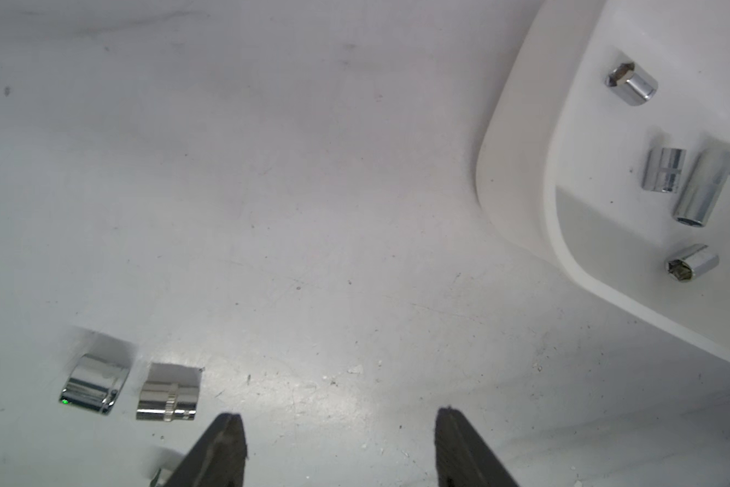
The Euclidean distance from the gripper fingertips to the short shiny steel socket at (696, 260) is 29 centimetres.
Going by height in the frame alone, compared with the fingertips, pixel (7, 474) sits lower.
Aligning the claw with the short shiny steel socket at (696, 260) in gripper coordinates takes 25 centimetres to the right and 5 centimetres down.
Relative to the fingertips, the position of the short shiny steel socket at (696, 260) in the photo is higher.
